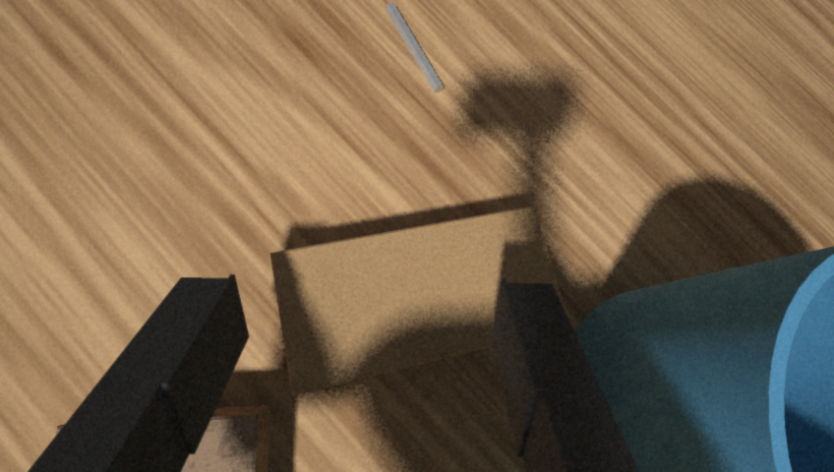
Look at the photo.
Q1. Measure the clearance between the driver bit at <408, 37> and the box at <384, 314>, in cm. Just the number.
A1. 6.5

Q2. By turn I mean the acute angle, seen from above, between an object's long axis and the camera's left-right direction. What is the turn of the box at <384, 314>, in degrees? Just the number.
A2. 13

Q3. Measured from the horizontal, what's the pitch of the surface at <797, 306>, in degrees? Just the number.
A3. 0

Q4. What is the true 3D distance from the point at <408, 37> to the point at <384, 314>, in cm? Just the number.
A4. 12.6

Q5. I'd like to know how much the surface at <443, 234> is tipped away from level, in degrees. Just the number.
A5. 0

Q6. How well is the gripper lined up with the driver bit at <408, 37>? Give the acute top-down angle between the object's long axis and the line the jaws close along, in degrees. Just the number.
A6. 60

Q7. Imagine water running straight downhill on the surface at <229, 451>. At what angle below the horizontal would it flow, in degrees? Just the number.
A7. 0

